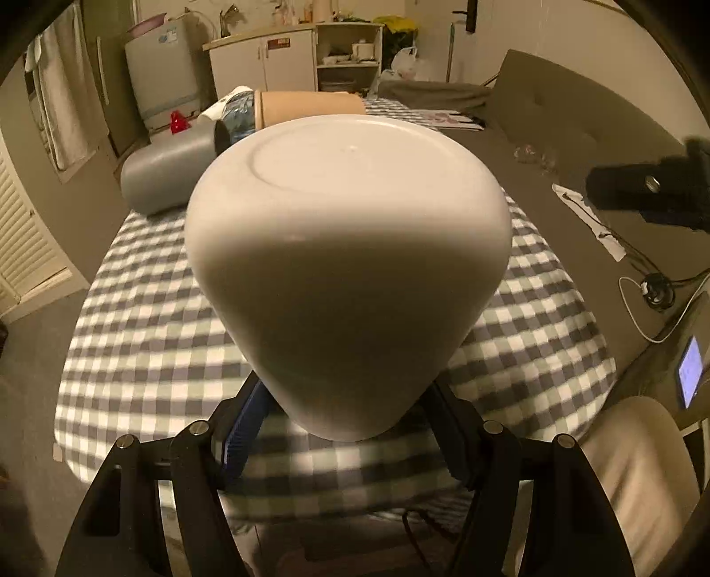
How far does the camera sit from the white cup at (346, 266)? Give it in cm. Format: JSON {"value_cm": 4.0}
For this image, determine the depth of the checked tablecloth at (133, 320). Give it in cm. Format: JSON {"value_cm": 14.1}
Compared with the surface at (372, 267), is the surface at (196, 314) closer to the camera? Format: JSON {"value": false}
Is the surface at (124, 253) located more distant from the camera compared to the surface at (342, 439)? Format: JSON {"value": true}
